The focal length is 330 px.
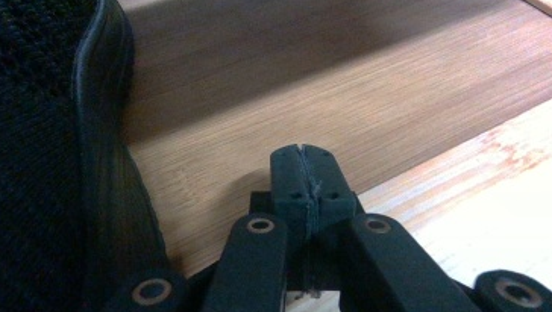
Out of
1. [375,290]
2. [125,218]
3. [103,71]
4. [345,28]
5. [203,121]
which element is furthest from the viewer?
[345,28]

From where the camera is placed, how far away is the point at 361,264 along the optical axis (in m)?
0.063

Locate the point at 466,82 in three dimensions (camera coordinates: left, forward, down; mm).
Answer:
(-84, 148, -33)

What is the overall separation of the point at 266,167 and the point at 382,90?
0.064 m

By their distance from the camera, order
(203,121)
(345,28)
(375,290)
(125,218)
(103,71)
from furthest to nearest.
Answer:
(345,28) → (203,121) → (103,71) → (125,218) → (375,290)

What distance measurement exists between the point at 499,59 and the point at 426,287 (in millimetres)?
147

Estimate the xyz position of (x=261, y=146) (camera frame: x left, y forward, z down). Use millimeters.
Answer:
(6, 130, -4)

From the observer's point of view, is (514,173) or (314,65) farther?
(314,65)

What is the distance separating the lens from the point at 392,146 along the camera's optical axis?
5.10 inches

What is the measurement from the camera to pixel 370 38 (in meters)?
0.165

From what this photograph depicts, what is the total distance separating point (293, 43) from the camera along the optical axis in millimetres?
164

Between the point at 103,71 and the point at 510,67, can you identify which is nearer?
the point at 103,71

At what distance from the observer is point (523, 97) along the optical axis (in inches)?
5.63

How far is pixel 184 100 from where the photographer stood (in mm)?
144

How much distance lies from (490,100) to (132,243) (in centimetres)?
14.9

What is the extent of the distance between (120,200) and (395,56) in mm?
134

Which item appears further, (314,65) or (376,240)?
(314,65)

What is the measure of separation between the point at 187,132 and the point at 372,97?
8.0 centimetres

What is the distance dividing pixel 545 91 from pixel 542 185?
0.047m

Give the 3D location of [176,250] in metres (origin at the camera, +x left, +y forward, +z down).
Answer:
(0.033, 0.106, 0.031)

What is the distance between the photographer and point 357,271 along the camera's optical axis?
6.6cm

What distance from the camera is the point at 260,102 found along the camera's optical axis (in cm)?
14.3

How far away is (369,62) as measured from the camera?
0.510 feet
